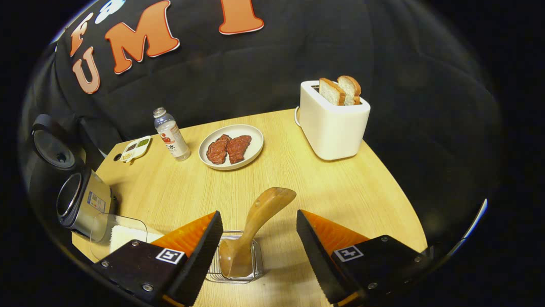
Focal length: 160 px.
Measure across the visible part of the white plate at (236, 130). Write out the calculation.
Real size ≈ 19.7 cm
Opposite edges: (199, 155), (263, 139)
Size in pixels = √((263 - 199)² + (155 - 139)²) = 66 px
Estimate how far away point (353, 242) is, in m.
0.075
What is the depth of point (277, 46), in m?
0.491
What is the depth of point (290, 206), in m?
0.299
